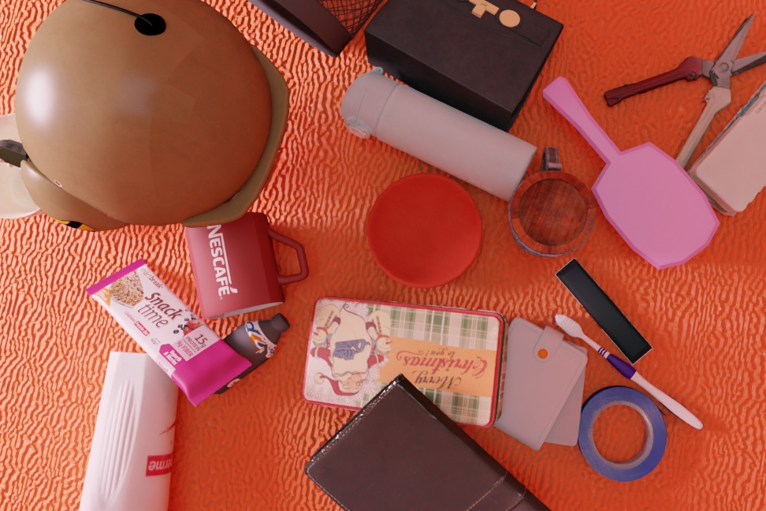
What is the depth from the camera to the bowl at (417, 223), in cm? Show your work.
Edges: (366, 230), (482, 230)
Actual size across the view ≈ 12.5 cm
Size in the image = 482 − 366 = 116 px
Focal length ≈ 720 px
Depth = focal length × actual size / size in the image = 720 × 12.5 / 116 = 77.6 cm
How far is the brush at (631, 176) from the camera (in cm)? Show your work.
Edges: (549, 83), (695, 255)
Actual size across the view ≈ 23.5 cm
Size in the image = √((695 − 549)² + (255 − 83)²) = 226 px
Depth = focal length × actual size / size in the image = 720 × 23.5 / 226 = 74.9 cm
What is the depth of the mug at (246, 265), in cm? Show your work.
Edges: (193, 275), (305, 252)
Actual size across the view ≈ 12.1 cm
Size in the image = √((305 − 193)² + (275 − 252)²) = 114 px
Depth = focal length × actual size / size in the image = 720 × 12.1 / 114 = 76.4 cm
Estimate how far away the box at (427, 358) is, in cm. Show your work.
Edges: (308, 347), (502, 372)
Actual size across the view ≈ 20.1 cm
Size in the image = √((502 − 308)² + (372 − 347)²) = 196 px
Depth = focal length × actual size / size in the image = 720 × 20.1 / 196 = 73.8 cm
